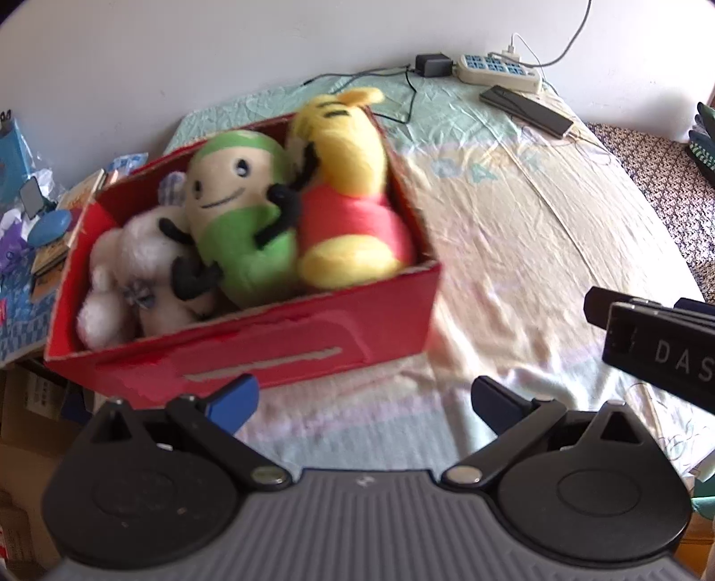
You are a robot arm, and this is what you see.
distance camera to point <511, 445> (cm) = 6.9
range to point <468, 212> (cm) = 36.2
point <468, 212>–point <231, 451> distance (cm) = 35.6
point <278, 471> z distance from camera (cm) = 6.1
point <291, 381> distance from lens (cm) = 27.1
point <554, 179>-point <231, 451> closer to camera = point <231, 451>
